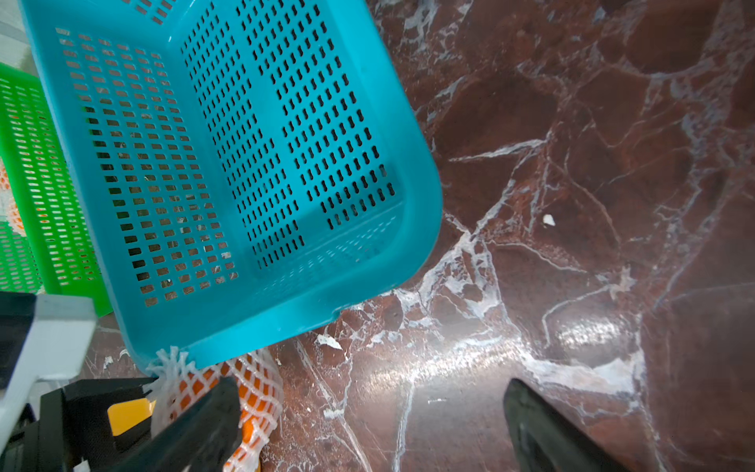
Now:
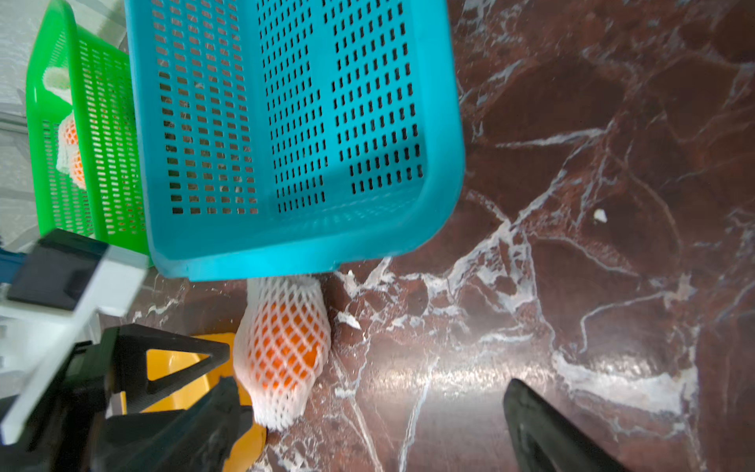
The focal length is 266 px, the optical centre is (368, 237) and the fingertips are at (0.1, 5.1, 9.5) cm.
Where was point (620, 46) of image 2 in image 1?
[549, 60]
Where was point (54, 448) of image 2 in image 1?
out of view
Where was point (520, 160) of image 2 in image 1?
[472, 173]
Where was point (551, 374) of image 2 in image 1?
[522, 371]
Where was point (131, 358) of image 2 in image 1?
[89, 421]
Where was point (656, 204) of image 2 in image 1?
[594, 206]
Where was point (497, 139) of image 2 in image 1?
[449, 154]
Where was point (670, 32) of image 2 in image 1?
[590, 46]
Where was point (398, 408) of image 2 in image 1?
[387, 421]
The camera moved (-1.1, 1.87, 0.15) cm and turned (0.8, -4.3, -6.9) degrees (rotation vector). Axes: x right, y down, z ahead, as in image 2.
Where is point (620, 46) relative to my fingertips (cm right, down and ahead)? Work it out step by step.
Same point in image 1: (549, 60)
Lens distortion: small
Without the rotation = (549, 60) rotated by (-0.8, 4.3, 6.9) degrees = (599, 80)
Disparity in y = 80 − 46 = 34 px
Pixels from centre = 80 − 237 = -157 px
Depth = (focal length × move down − pixels from centre × move ahead) ÷ disparity = (266 × 1.87 − (-157) × 0.15) ÷ 34 = (497.42 − (-23.55)) ÷ 34 = 520.97 ÷ 34 = 15.3 cm
Right of the camera ≈ 14.6 cm
Down from the camera ≈ -10.3 cm
Offset = (right, down, depth) − fingertips = (14.6, -10.3, 15.3) − (0.1, 5.1, 9.5) = (14.5, -15.4, 5.8) cm
If I closed now, would that point be between the fingertips? no
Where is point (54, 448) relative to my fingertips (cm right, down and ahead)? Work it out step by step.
Same point in image 1: out of view, so can't triangulate
Estimated depth ≈ 13.0 cm
Right of the camera ≈ -15.4 cm
Down from the camera ≈ 9.7 cm
Offset = (right, down, depth) − fingertips = (-15.4, 9.7, 13.0) − (0.1, 5.1, 9.5) = (-15.5, 4.6, 3.5) cm
If I closed now, would that point be between the fingertips? no
